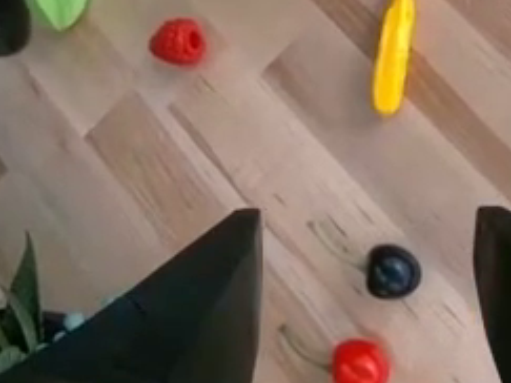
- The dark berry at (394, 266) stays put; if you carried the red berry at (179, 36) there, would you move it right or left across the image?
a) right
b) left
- a)
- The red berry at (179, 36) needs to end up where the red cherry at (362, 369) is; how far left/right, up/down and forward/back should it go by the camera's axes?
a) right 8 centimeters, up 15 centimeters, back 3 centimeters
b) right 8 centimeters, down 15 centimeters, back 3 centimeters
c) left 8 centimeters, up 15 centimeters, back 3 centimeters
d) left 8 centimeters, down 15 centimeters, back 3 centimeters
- b)
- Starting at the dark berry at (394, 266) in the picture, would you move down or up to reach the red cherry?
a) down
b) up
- a)
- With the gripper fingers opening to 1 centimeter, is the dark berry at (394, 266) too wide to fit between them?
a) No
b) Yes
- b)
